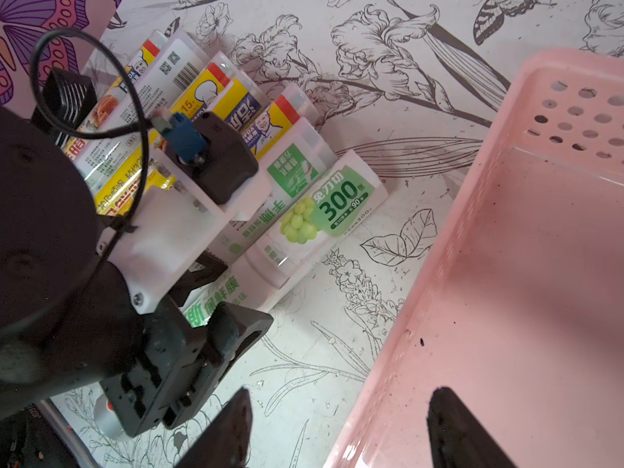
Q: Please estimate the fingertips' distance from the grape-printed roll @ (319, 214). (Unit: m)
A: 0.150 m
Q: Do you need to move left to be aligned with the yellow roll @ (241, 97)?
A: yes
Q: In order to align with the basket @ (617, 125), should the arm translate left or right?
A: right
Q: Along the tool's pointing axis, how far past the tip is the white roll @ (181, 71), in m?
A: 0.301 m
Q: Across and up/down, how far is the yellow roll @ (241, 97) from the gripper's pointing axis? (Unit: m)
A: 0.102 m to the left and 0.068 m up
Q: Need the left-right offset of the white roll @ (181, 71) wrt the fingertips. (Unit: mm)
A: 176 mm to the left
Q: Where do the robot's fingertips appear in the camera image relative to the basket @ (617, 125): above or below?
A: below
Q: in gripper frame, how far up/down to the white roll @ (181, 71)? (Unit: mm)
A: 90 mm up
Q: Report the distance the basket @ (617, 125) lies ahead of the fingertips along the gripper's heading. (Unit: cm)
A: 12.4 cm
